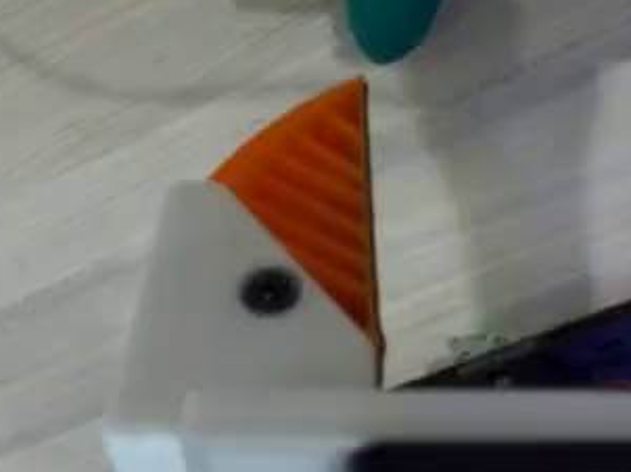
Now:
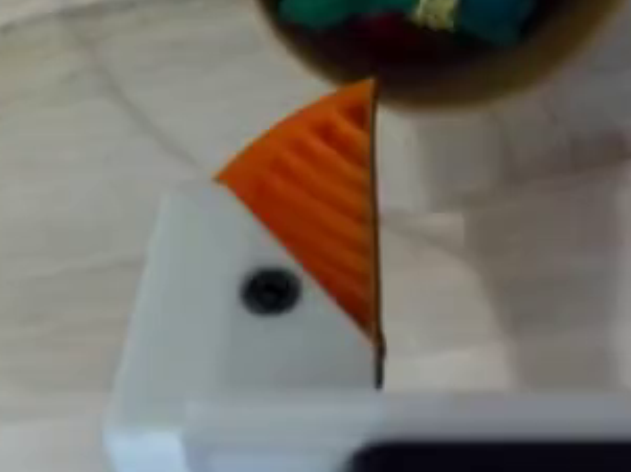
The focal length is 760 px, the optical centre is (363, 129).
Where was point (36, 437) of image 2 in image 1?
out of view
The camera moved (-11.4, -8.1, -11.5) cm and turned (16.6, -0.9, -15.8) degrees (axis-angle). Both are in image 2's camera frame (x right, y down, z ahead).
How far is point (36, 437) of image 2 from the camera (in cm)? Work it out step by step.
Same point in image 1: out of view, so can't triangulate
Depth by eye ~ 43.5 cm
